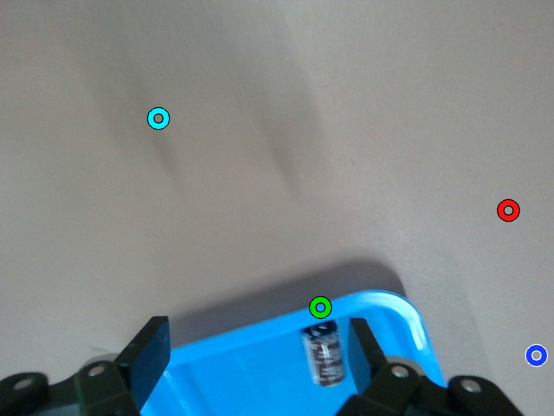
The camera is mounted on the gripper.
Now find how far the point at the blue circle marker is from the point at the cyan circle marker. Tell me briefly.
Best guess: 36.5 centimeters.
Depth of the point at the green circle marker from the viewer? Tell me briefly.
I'd estimate 25.2 centimeters.
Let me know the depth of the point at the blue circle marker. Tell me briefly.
Somewhere near 28.0 centimeters.
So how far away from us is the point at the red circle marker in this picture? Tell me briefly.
25.0 centimeters from the camera.
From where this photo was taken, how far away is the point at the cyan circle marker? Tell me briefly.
Looks like 26.0 centimeters.
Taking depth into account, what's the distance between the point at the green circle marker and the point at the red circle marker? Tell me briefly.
I get 15.9 centimeters.
